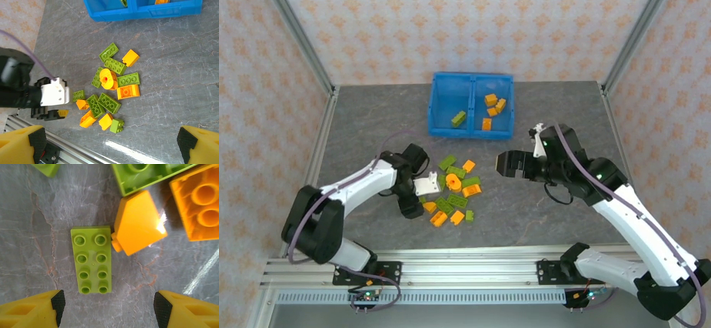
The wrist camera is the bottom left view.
Operator question: is the untouched lime-green eight-stud plate at 91,259 on the right of the gripper? True or false?
false
Along the line the hand is pointing, how far ahead of the fingertips does the untouched lime-green eight-stud plate at 91,259 lie?
2.9 cm
